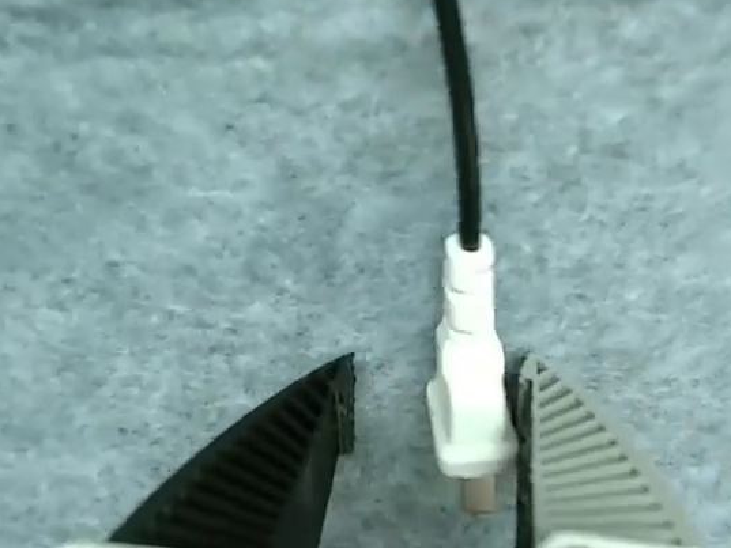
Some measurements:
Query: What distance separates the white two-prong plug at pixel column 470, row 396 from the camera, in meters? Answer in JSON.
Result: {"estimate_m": 0.111}
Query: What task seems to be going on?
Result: Grasping or releasing a plug on a cable
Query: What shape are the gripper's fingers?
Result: Tapered, with pointed tips
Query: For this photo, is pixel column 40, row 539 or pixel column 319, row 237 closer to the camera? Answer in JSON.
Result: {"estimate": "pixel column 319, row 237"}
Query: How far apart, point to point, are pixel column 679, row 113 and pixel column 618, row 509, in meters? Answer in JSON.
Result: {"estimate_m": 0.061}
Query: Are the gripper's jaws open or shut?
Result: The gripper's jaws are open.
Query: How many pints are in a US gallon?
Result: Eight pints
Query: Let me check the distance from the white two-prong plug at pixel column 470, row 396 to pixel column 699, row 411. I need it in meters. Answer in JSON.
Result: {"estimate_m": 0.050}
